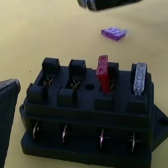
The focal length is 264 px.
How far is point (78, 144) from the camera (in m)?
0.131
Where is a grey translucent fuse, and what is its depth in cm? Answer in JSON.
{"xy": [140, 78], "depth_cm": 12.8}
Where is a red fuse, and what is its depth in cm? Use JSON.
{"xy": [103, 73], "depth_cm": 13.5}
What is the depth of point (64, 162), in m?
0.137
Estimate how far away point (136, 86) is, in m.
0.124
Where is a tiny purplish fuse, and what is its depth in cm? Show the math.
Position in the image: (114, 33)
Edge pixels: (101, 30), (124, 36)
Apparent span = sqrt((124 - 101)^2 + (36 - 30)^2) = 24 px
True span: about 2.1 cm
Depth = focal length * true span / apparent span = 264 * 2.1 / 24 = 23.1 cm
